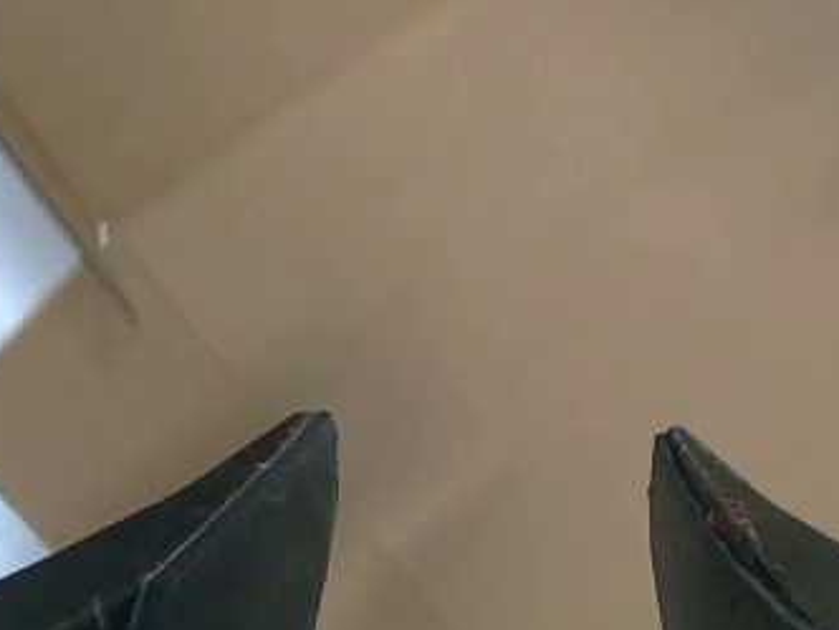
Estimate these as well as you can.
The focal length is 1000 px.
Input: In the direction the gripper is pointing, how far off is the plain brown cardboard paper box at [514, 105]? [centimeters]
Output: Roughly 16.4 centimeters
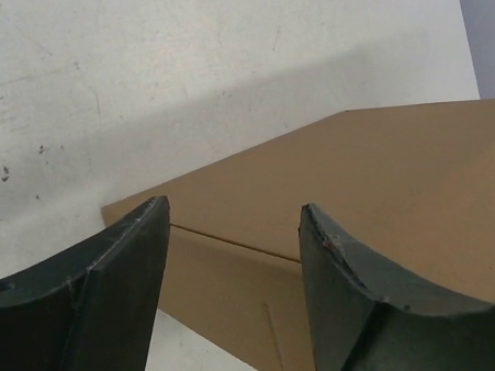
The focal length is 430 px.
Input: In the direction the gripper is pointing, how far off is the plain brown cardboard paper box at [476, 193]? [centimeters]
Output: Roughly 2.6 centimeters
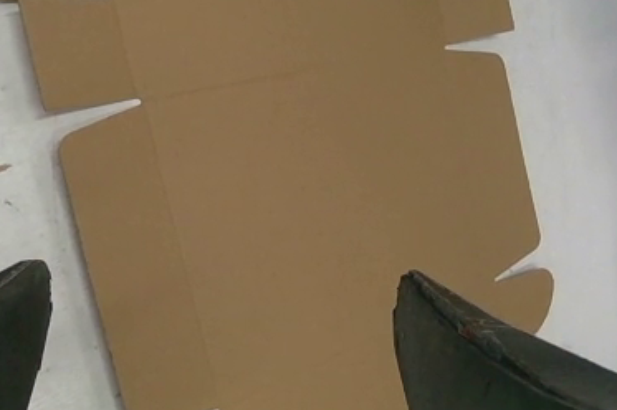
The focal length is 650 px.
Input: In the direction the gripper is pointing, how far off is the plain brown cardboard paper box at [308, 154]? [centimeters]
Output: Roughly 20.8 centimeters
